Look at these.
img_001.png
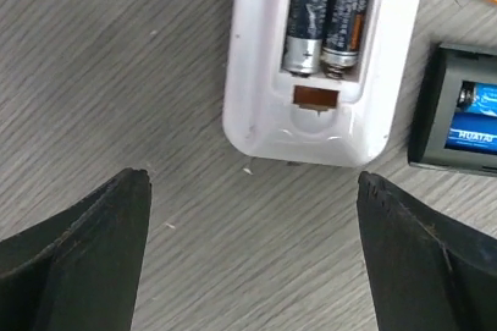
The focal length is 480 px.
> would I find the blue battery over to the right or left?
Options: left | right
right
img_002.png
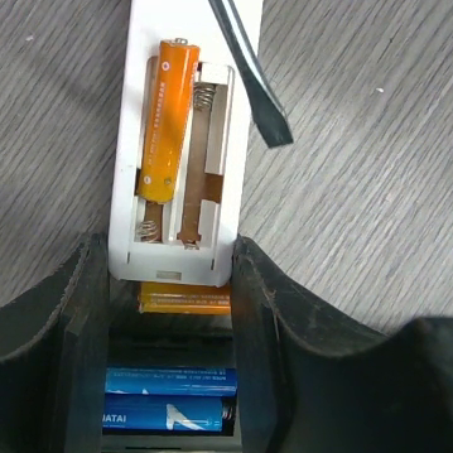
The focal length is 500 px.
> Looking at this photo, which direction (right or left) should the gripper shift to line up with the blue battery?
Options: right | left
left
